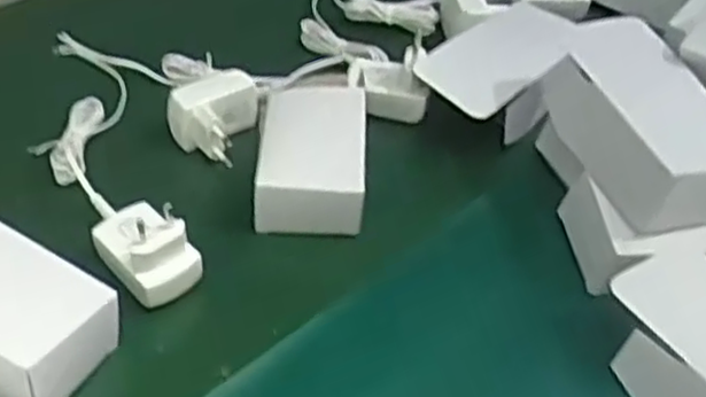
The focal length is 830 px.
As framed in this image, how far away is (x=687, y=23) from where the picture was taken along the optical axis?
556 mm

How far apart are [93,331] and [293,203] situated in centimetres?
14.5

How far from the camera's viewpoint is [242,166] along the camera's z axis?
0.539 metres

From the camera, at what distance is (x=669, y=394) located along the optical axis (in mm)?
443

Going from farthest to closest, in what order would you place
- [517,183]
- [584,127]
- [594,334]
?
[517,183] > [584,127] > [594,334]

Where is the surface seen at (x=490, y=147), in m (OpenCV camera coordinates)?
(0.096, -0.036, 0.597)

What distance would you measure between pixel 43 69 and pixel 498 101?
0.336 metres

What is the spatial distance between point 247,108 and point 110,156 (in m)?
0.101

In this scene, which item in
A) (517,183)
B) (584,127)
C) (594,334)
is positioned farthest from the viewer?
(517,183)

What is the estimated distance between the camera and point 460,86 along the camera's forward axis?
1.945 ft

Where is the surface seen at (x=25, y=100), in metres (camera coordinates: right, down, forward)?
(-0.240, -0.072, 0.591)

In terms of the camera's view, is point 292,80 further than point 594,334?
Yes

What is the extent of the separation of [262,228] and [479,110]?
17.0 cm

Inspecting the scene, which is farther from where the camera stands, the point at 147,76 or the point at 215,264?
the point at 147,76

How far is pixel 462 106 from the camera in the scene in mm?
559

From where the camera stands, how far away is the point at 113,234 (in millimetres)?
466

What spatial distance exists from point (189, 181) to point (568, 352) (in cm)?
25.7

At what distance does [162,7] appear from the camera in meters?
0.670

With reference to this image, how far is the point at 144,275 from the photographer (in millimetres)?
449

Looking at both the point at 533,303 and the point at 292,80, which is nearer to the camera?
the point at 533,303

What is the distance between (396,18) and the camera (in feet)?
2.233

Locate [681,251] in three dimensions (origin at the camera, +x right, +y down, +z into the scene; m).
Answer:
(0.179, 0.030, 0.474)

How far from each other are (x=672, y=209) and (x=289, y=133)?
0.731 feet
